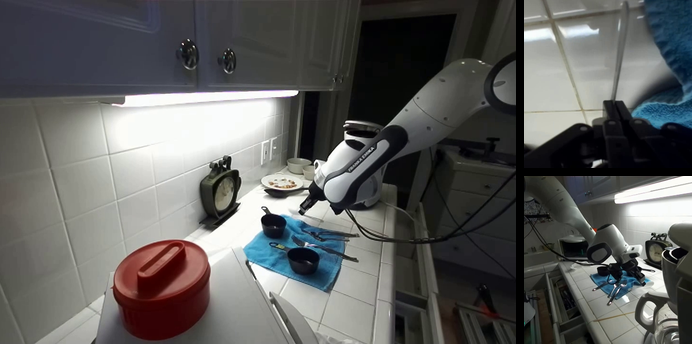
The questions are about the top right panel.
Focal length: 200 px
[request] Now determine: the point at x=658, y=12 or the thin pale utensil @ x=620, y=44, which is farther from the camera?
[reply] The thin pale utensil @ x=620, y=44, I'd say.
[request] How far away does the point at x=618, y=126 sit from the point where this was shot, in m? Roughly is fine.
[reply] Somewhere near 0.13 m.
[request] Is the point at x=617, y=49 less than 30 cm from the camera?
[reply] yes
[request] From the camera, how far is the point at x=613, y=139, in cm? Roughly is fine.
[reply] I'd say 10 cm.
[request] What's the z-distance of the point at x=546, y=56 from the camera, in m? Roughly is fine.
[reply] I'd say 0.17 m.
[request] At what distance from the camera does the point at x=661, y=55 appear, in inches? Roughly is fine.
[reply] Somewhere near 6 in.
